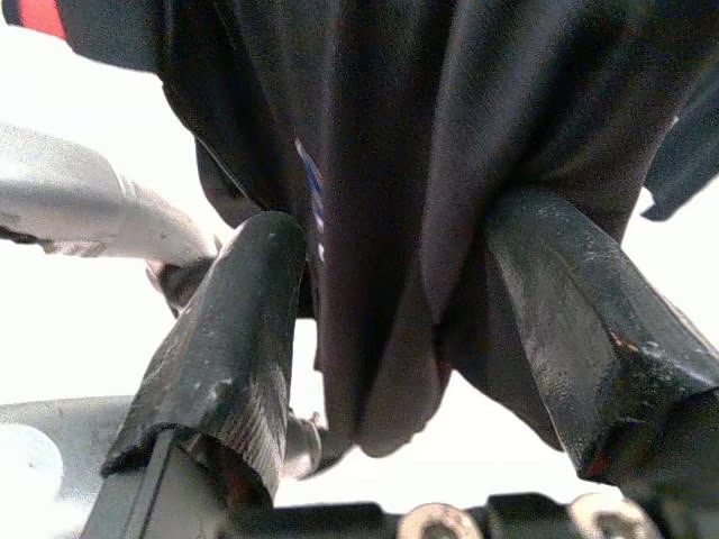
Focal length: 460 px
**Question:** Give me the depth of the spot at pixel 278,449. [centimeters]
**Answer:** It's about 6.8 centimeters away.

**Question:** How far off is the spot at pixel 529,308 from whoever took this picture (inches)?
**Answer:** It's about 3.2 inches away.

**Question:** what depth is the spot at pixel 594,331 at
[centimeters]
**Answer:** It's roughly 6.2 centimeters from the lens.

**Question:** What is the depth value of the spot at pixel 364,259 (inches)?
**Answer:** Estimated at 5.3 inches.

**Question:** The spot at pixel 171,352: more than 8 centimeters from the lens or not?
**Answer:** No.

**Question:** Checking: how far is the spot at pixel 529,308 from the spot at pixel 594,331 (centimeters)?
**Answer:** 1.9 centimeters or so.

